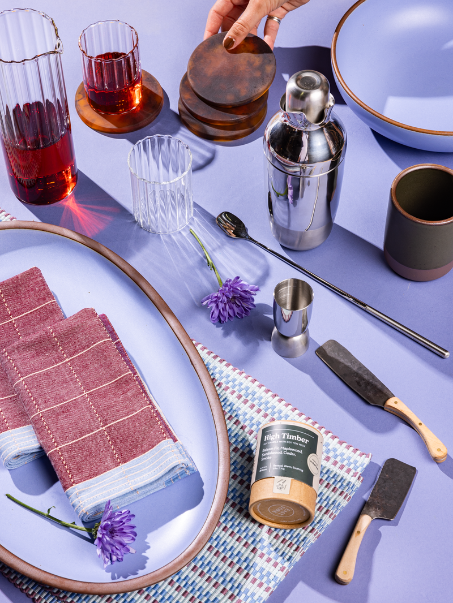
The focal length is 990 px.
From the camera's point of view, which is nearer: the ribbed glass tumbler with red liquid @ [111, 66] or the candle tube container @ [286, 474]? the candle tube container
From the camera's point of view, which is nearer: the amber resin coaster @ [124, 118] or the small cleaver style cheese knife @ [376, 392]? the small cleaver style cheese knife
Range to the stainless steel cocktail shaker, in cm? 104.2cm
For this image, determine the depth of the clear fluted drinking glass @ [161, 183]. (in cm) 109.2cm
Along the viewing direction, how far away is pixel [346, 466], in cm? 99.5cm
